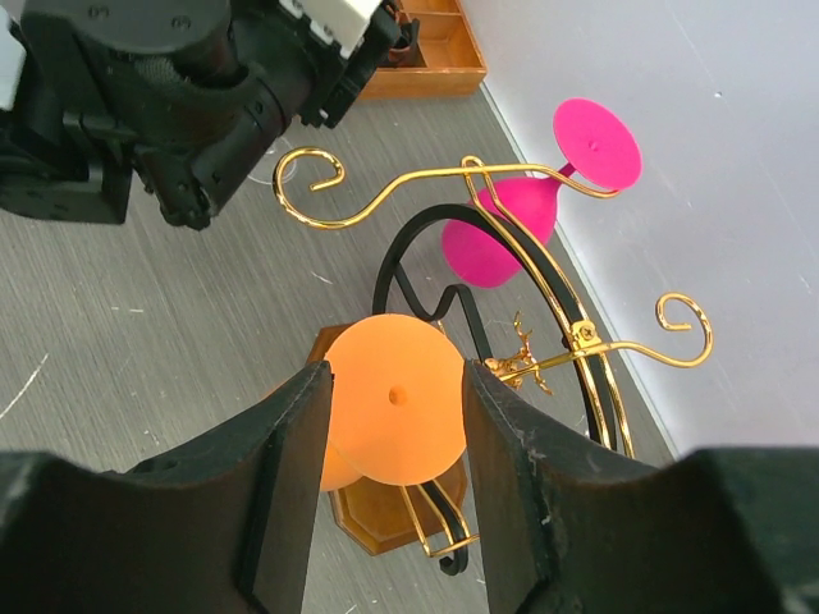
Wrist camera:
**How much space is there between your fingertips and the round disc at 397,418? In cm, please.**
6.8

